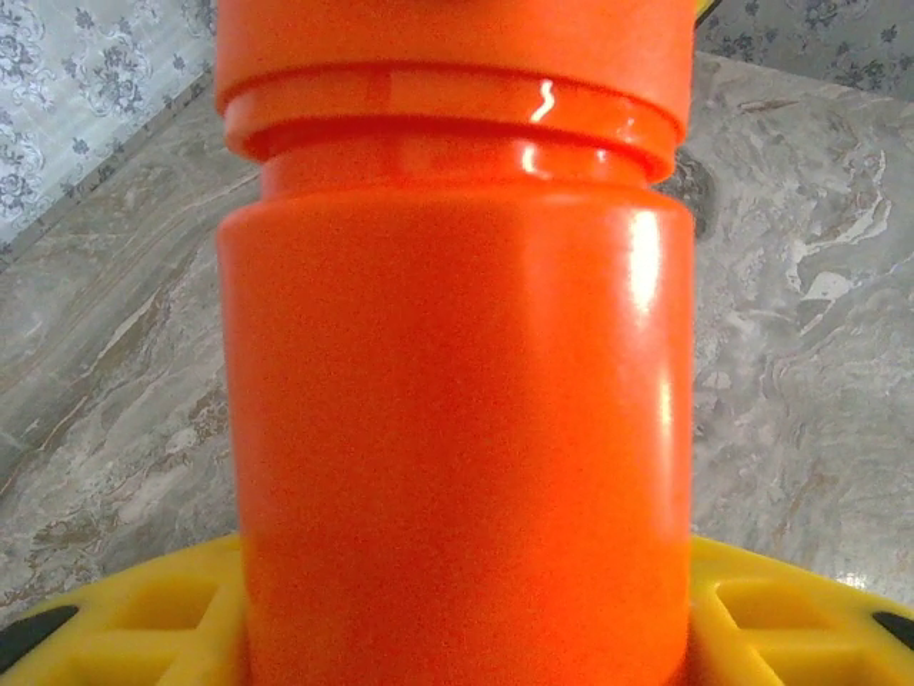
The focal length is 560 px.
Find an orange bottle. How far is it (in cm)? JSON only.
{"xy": [459, 265], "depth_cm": 4.6}
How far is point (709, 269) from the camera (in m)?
0.367
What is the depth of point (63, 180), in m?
0.415
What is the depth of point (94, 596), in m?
0.064
